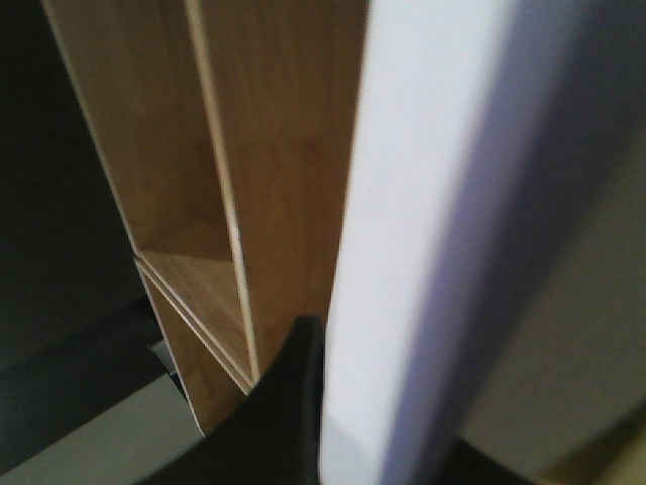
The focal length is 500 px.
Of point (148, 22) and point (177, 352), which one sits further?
point (177, 352)

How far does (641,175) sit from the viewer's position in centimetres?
11.3

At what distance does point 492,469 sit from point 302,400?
32mm

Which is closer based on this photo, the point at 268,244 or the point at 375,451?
the point at 375,451

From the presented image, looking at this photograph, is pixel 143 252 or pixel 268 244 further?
pixel 143 252

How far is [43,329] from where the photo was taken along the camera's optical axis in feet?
4.512

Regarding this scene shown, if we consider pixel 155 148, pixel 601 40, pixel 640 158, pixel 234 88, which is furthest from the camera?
pixel 155 148

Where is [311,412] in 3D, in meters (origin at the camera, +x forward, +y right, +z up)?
(0.076, -0.001, -0.028)

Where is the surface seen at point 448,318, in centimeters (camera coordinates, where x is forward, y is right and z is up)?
(6.4, 1.6, -1.2)

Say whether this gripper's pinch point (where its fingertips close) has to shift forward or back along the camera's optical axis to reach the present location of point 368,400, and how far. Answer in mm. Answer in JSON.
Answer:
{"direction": "back", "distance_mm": 39}

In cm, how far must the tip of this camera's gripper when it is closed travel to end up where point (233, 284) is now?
56.3

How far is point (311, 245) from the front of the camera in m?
0.499

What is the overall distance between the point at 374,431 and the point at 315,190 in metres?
0.398

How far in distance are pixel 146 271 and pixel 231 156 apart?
0.412m

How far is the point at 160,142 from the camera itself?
64.7 cm

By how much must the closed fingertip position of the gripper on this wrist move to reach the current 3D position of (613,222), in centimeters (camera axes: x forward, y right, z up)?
(0.5, 7.3, 3.1)

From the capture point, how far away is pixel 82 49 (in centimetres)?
54.0

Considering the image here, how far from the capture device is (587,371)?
0.193m

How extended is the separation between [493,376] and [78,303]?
1.443 m

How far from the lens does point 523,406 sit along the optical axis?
7.59 inches

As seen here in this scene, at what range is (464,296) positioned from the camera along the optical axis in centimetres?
6.2

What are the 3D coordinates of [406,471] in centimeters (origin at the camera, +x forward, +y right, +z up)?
(6.0, 1.0, -2.9)

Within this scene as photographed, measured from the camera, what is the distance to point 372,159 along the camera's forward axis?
6.7 cm

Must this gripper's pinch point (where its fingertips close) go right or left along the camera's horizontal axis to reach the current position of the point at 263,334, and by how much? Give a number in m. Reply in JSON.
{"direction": "left", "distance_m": 0.058}

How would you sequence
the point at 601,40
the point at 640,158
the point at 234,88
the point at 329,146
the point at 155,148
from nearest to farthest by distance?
1. the point at 601,40
2. the point at 640,158
3. the point at 234,88
4. the point at 329,146
5. the point at 155,148

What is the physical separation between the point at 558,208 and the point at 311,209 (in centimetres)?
40.7

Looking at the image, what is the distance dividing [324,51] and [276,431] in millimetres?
355
